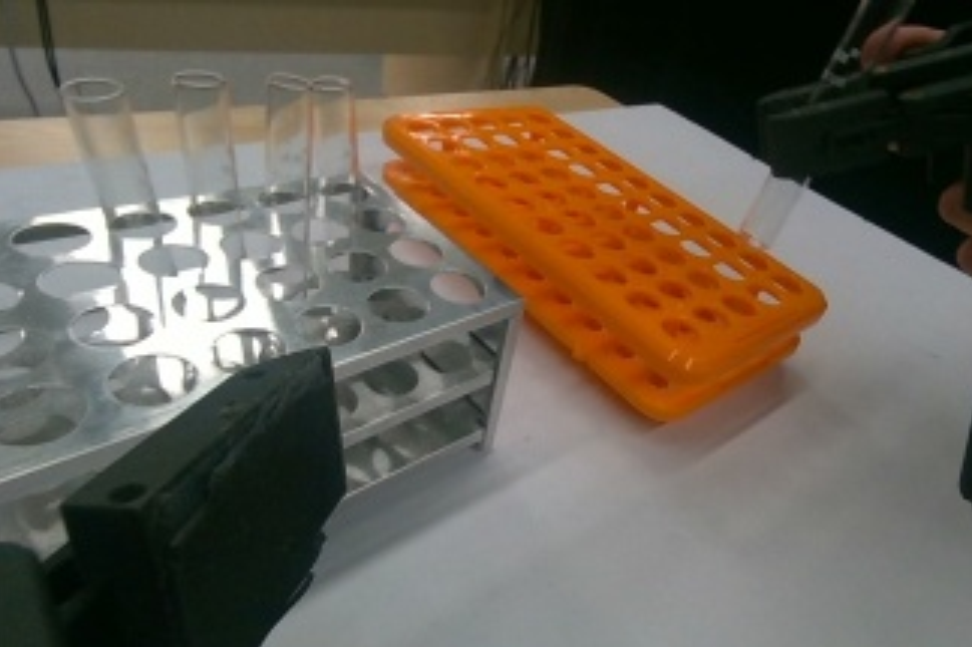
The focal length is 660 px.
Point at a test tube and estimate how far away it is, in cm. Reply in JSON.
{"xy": [94, 97], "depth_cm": 17.6}
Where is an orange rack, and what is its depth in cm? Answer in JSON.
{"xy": [675, 308], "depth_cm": 29.2}
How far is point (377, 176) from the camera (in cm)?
41.7
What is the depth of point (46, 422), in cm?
14.3
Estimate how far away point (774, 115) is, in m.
0.225
